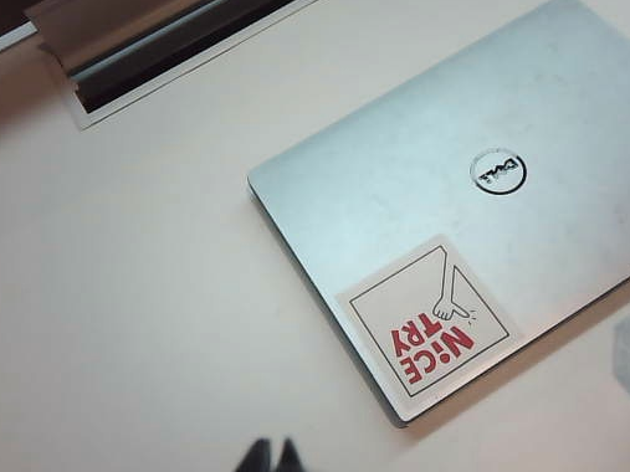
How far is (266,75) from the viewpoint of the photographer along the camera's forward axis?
1.726 ft

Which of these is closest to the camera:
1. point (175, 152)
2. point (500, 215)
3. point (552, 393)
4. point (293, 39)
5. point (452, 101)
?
point (552, 393)

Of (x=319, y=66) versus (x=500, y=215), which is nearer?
(x=500, y=215)

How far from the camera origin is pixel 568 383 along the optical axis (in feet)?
1.196

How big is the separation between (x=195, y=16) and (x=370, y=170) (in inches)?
10.83

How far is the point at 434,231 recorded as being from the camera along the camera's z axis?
1.330 ft

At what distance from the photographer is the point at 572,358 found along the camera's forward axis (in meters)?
0.371

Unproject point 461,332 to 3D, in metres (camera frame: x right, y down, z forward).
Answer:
(0.097, 0.064, 0.370)

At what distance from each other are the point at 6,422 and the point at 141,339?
10.8 centimetres

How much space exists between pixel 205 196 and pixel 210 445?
0.649 ft

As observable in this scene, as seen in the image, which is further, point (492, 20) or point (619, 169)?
point (492, 20)

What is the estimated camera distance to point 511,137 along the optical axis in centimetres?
43.1

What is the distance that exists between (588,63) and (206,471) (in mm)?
421

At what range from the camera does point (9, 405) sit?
41.8 cm

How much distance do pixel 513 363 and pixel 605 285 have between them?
0.080 meters

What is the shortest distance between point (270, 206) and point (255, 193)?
0.020 m

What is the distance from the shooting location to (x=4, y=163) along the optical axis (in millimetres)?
525

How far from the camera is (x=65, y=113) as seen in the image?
0.542m

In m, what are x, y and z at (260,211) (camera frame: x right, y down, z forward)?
(-0.045, -0.020, 0.460)

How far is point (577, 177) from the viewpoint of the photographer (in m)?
0.408

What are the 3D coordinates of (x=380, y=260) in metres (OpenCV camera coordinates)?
(0.047, 0.017, 0.402)

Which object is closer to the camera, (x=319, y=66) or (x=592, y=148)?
(x=592, y=148)

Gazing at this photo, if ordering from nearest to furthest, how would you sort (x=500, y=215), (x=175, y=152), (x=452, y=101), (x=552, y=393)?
(x=552, y=393) → (x=500, y=215) → (x=452, y=101) → (x=175, y=152)
